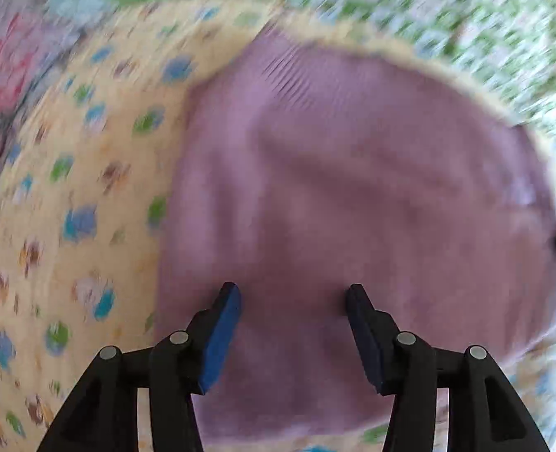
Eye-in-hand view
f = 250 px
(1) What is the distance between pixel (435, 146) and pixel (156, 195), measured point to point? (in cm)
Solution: 20
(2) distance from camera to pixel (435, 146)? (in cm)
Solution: 16
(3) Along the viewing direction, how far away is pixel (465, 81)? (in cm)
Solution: 25
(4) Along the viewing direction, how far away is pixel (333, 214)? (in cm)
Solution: 14
